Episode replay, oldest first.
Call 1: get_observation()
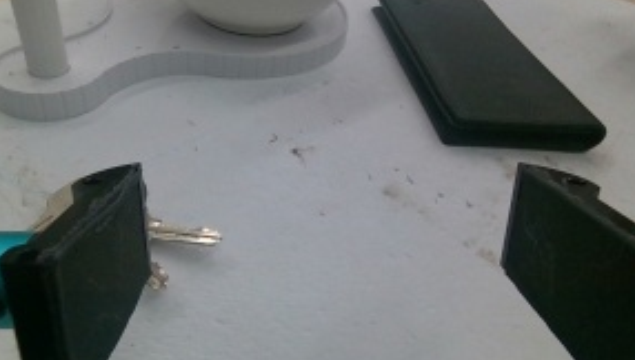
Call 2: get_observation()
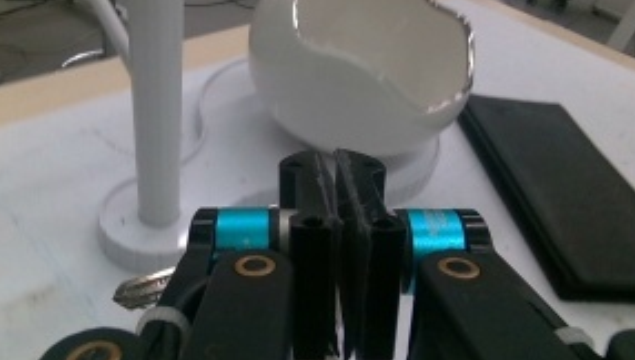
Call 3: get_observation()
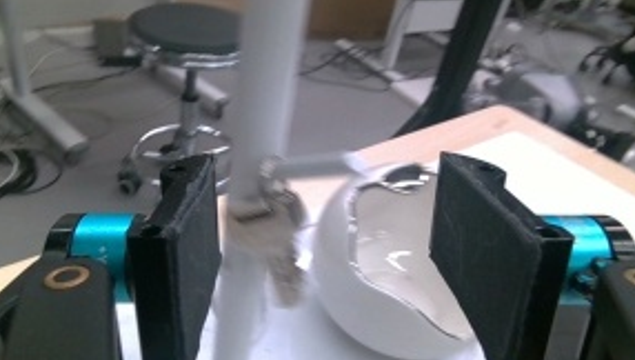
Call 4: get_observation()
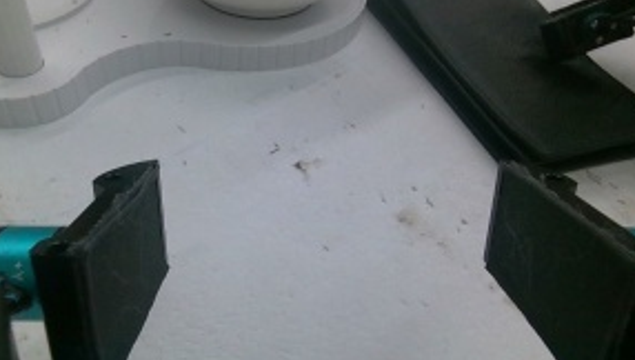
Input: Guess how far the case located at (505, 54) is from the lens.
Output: Approximately 277 mm.
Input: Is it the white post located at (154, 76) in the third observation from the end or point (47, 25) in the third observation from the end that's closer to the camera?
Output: The white post located at (154, 76) in the third observation from the end.
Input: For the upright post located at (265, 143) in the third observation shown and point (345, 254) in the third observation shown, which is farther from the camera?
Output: Point (345, 254) in the third observation shown.
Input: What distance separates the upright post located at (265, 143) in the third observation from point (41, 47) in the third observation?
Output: Approximately 2230 mm.
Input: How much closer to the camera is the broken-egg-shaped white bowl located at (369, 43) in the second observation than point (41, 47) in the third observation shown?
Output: 1653 mm.
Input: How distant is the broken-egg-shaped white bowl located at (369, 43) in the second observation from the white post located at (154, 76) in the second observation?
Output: Approximately 193 mm.
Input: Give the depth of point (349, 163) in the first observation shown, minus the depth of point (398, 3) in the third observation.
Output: -1998 mm.
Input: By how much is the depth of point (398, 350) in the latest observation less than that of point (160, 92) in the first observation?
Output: 103 mm.
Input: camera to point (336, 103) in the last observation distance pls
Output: Approximately 252 mm.
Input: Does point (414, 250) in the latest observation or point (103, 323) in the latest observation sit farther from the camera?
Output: Point (414, 250) in the latest observation.
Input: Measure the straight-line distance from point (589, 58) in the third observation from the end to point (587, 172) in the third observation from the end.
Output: Approximately 298 mm.
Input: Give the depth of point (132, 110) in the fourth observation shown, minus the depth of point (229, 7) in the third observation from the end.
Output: -1893 mm.
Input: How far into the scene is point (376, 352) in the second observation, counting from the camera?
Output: Approximately 87 mm.
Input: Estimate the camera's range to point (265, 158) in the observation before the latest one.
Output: Approximately 178 mm.
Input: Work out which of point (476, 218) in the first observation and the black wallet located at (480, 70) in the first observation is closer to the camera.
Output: Point (476, 218) in the first observation.
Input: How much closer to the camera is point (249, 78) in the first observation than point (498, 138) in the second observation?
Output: 58 mm.
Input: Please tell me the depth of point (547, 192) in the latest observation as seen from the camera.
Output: Approximately 92 mm.
